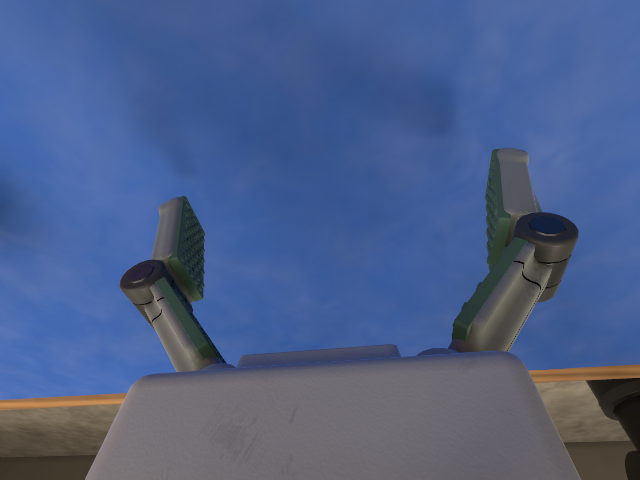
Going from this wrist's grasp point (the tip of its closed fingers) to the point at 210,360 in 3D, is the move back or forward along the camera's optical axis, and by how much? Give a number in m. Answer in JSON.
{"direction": "back", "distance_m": 0.066}

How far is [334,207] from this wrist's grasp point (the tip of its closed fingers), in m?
0.05

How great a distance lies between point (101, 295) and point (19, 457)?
408.6 centimetres

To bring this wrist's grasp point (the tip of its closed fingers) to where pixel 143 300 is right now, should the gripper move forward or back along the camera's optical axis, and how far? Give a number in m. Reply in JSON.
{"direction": "back", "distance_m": 0.044}

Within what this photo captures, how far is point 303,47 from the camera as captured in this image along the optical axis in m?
0.15

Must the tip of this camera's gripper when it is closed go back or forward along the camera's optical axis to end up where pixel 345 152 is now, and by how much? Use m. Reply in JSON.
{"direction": "forward", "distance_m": 0.027}

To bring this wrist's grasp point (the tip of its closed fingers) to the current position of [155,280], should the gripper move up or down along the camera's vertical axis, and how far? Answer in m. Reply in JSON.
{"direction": "down", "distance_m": 0.035}

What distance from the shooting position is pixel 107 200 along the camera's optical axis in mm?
210

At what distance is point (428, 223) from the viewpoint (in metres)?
0.21

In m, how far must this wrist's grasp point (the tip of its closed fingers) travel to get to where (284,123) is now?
0.05

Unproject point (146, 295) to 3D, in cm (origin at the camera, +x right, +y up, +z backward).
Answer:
(-5.9, -1.9, -11.2)

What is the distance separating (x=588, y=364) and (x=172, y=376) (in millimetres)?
382

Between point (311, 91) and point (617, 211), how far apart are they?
0.20m

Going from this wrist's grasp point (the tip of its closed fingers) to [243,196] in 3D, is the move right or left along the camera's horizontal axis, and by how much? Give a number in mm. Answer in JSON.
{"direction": "left", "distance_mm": 54}

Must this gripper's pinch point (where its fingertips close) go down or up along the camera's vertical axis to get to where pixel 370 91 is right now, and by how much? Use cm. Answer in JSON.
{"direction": "up", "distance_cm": 5.2}

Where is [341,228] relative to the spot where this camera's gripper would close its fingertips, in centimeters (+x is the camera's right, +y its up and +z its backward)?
(0.8, -1.4, -6.1)

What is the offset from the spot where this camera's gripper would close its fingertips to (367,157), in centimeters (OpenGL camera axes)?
(2.1, 2.5, -2.8)

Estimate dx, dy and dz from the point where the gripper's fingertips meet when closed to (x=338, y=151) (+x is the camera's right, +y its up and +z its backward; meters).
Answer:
(0.004, 0.028, -0.026)

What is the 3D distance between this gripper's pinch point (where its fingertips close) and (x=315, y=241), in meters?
0.07

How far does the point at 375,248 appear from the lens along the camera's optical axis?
227 millimetres
